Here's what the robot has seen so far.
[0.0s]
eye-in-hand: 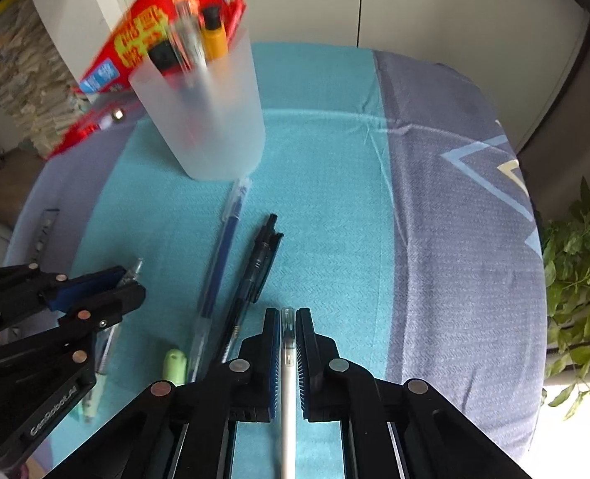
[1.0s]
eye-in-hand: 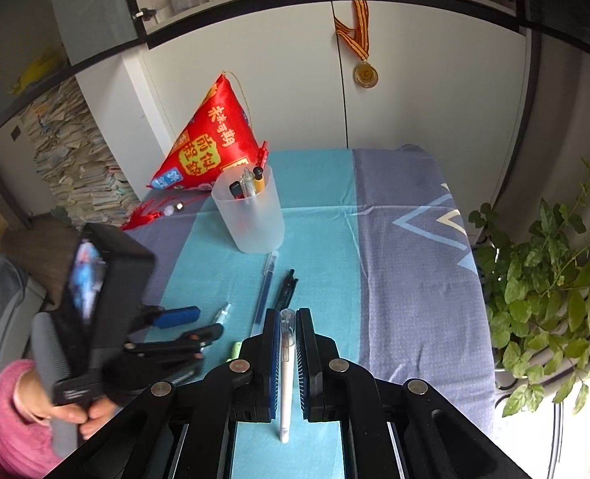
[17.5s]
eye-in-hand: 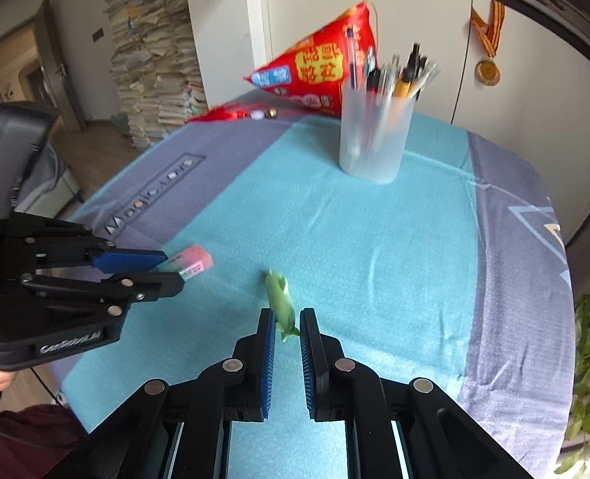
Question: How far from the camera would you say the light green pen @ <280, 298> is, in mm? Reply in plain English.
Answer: The depth is 144 millimeters.

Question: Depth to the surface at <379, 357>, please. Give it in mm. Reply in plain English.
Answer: That's 140 millimeters.

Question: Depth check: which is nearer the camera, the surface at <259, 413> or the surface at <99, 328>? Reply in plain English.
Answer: The surface at <259, 413> is closest.

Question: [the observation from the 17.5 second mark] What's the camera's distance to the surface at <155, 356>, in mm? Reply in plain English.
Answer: The camera is 141 millimeters from the surface at <155, 356>.

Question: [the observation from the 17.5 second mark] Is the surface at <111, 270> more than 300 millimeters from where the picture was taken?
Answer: No

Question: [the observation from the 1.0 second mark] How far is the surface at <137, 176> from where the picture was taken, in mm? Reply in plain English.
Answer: Roughly 764 millimeters from the viewpoint.

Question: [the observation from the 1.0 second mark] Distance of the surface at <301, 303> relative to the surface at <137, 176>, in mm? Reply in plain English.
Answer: About 804 millimeters, straight-line.

